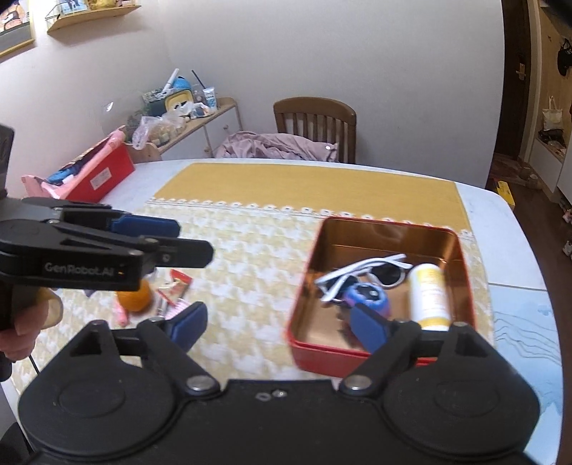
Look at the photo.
As far as I can tell, the yellow-and-white bottle seen at (x=429, y=297) is 9.5in from the camera.
The distance from the yellow-and-white bottle seen at (x=429, y=297) to the counter seen at (x=501, y=229) is 11.2in.
Along the camera's viewing axis, the point at (x=237, y=185) is 22.2in out.
Depth-wise, of the point at (x=150, y=212) and the point at (x=355, y=252), the nearer is the point at (x=355, y=252).
